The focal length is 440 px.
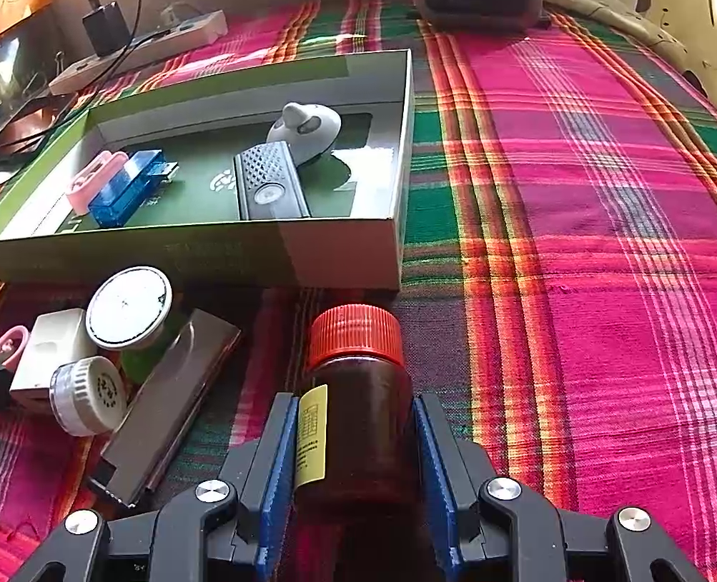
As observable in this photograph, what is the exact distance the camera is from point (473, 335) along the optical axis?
0.144 m

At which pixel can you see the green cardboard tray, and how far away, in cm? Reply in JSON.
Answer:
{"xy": [211, 257], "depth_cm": 15.8}

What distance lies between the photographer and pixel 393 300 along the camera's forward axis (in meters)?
0.158

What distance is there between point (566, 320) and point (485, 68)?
220mm

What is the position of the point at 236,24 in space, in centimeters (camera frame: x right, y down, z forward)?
(-15.5, -34.3, 47.4)

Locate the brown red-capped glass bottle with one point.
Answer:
(358, 410)

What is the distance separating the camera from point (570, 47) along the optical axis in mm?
306

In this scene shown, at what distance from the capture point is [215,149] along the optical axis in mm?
246

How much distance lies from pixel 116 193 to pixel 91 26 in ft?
1.335

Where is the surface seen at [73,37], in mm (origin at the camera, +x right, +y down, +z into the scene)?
(-498, -448, 555)

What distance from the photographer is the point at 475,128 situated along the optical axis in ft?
0.740

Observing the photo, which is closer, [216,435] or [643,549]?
[643,549]

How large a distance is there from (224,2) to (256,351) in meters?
0.593

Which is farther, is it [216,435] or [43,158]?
[43,158]

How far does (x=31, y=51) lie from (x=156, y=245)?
2.249ft

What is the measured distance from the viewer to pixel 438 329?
5.82 inches

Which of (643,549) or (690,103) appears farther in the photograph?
(690,103)

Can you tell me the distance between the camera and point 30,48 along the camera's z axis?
1.604 ft

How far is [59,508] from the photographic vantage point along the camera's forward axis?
11.9cm
